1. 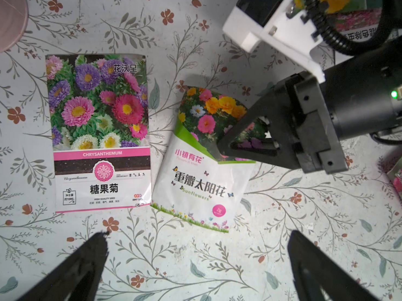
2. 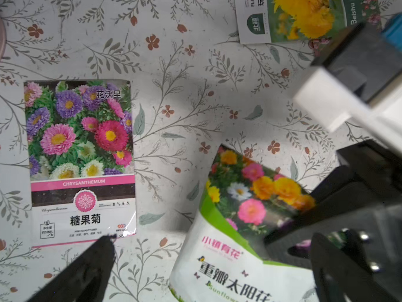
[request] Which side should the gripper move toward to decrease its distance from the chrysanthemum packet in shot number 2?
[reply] left
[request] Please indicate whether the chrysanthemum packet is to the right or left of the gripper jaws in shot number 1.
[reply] left
